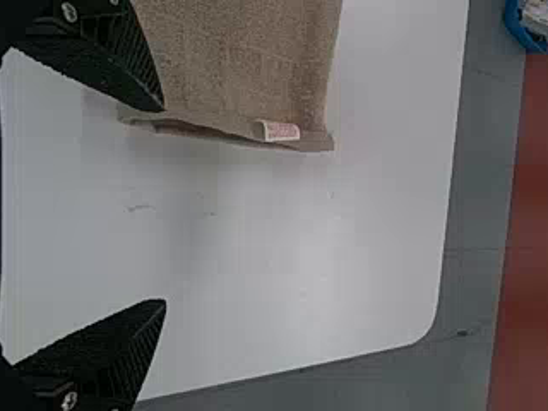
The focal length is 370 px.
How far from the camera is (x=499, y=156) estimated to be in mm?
1718

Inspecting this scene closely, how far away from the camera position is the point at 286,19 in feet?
0.951

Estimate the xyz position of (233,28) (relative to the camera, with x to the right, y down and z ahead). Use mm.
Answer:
(-29, -129, 274)

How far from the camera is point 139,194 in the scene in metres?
0.263

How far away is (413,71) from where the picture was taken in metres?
0.357

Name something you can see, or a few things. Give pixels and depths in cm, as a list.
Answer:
- towel [242, 59]: 27.8 cm

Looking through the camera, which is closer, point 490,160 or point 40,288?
point 40,288

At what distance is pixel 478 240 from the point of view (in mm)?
1699

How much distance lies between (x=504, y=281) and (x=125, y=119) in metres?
2.103

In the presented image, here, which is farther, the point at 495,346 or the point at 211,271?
the point at 495,346

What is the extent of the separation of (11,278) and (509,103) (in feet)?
6.763

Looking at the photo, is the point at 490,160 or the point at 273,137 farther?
the point at 490,160

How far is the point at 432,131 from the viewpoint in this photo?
37.5 centimetres

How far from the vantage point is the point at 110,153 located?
0.253 meters

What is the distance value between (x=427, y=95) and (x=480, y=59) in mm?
1555

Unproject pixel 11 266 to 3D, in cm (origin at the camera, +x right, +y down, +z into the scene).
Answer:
(-15.5, 3.6, 23.6)

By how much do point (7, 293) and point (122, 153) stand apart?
10.6 centimetres

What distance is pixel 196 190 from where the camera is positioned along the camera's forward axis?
0.915 feet
